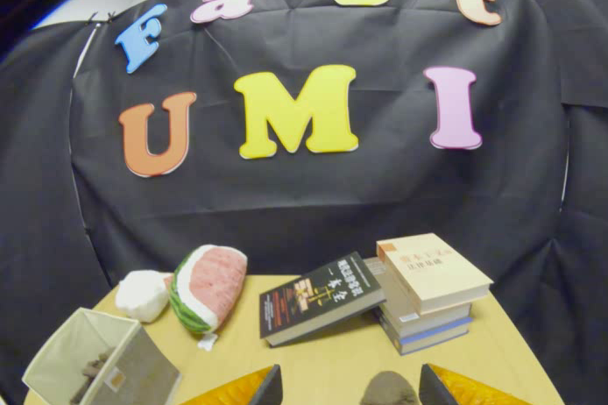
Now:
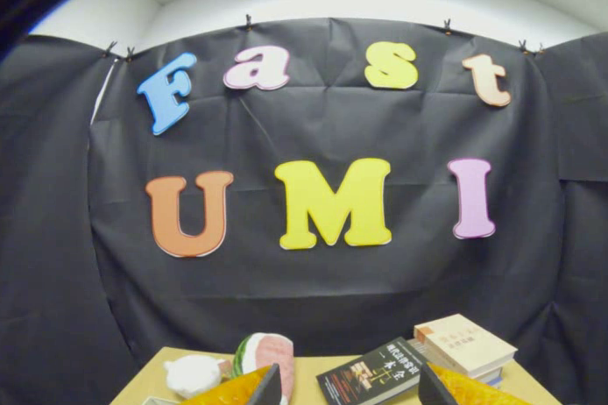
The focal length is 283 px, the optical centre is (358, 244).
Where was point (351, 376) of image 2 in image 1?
[292, 295]
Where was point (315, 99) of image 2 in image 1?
[278, 20]
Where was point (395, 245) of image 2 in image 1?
[363, 152]
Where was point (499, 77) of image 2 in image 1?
[487, 1]
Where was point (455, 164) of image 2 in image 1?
[432, 71]
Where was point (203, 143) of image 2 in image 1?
[171, 72]
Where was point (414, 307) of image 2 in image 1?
[387, 224]
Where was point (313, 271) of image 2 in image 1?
[273, 181]
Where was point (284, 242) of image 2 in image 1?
[244, 151]
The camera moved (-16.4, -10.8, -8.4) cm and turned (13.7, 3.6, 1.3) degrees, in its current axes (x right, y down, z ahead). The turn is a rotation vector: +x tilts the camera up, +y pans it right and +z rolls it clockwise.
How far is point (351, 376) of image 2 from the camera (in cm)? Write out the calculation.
In image 1: (292, 295)
Lens distortion: too large to triangulate
Depth ≈ 62.8 cm
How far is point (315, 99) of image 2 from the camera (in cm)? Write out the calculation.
In image 1: (278, 20)
Lens distortion: too large to triangulate
Depth ≈ 80.7 cm
